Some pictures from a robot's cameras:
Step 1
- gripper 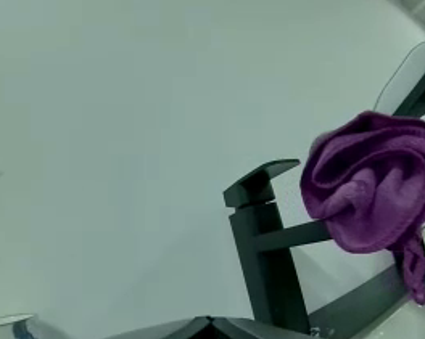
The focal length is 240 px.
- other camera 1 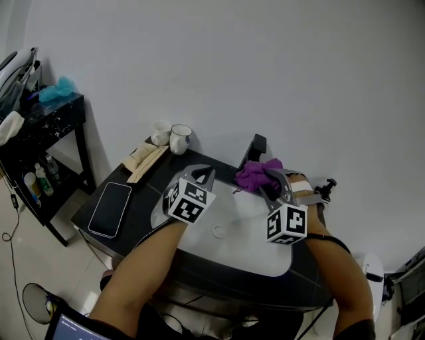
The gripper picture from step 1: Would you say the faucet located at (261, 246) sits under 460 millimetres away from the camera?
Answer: Yep.
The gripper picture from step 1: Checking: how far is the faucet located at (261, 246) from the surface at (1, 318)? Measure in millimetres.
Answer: They're about 266 millimetres apart.
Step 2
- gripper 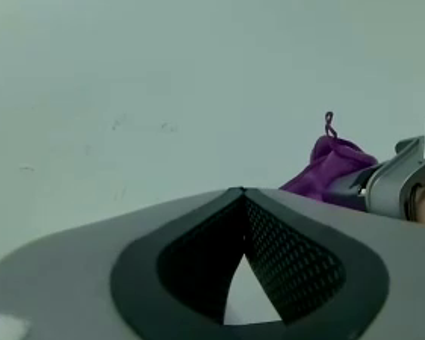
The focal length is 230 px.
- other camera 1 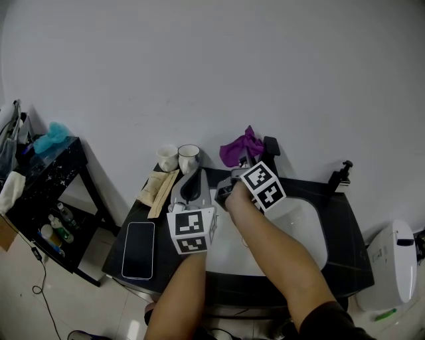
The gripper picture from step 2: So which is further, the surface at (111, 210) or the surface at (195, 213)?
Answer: I'd go with the surface at (111, 210).
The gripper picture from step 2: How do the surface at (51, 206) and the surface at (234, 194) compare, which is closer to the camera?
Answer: It looks like the surface at (234, 194) is nearer.
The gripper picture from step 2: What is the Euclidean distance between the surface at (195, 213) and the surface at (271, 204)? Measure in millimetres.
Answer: Around 32 millimetres, point to point.
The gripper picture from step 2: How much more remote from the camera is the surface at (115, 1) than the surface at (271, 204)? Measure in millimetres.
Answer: 262 millimetres.
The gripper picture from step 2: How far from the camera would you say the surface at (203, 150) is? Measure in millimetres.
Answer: I'd say 324 millimetres.
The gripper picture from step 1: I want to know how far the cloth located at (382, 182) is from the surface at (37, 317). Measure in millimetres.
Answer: About 303 millimetres apart.
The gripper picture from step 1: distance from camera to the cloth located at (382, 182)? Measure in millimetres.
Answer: Somewhere near 110 millimetres.
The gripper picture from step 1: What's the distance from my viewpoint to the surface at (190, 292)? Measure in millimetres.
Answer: I'd say 246 millimetres.
